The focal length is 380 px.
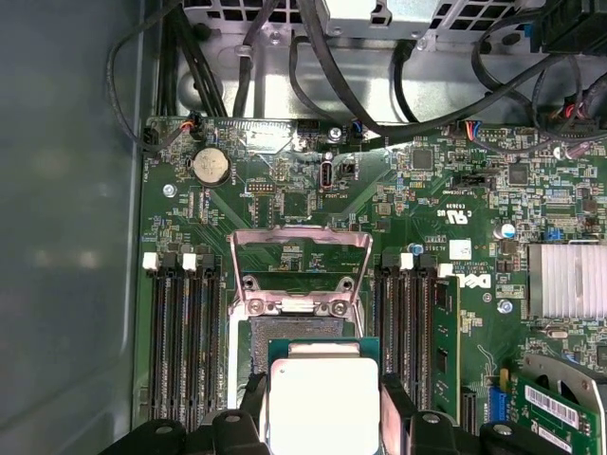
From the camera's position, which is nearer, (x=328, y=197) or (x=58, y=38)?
(x=58, y=38)

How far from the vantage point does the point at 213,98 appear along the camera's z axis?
23.0cm

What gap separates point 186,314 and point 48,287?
0.267 ft

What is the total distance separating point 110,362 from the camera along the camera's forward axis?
18.7cm

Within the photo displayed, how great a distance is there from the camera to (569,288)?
21.0 centimetres

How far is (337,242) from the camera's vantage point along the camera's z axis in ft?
0.693

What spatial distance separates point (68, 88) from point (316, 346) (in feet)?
0.464

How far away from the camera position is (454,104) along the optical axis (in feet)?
0.781

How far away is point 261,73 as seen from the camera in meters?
0.237

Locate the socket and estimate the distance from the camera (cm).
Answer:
[261, 336], 20.8 cm

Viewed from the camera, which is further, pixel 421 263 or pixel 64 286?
pixel 421 263

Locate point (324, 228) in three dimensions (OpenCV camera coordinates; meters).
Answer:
(0.013, -0.001, 0.214)

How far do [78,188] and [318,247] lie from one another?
0.122m

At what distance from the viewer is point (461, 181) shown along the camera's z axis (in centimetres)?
21.2

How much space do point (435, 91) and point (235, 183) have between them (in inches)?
5.49

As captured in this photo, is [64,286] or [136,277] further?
[136,277]

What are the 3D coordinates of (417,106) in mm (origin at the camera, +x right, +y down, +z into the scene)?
(74, -79, 237)

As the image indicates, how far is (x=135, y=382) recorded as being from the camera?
20.7cm

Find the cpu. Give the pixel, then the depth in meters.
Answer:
[322, 403], 0.142 meters
